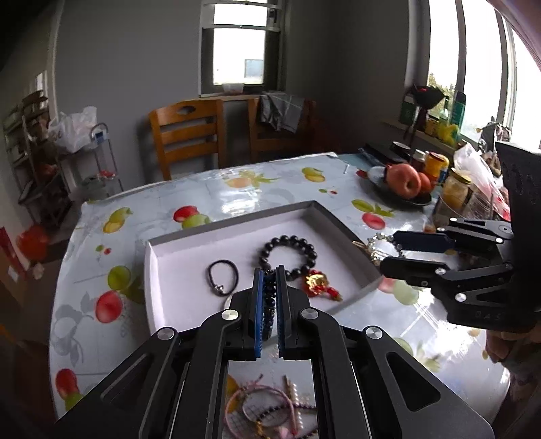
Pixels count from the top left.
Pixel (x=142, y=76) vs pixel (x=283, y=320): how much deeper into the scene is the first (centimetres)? 66.7
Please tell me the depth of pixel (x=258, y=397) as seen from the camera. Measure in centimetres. 15.4
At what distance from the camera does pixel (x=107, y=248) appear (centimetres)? 29.1
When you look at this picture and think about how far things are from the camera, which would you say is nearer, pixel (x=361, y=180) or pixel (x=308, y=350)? pixel (x=308, y=350)
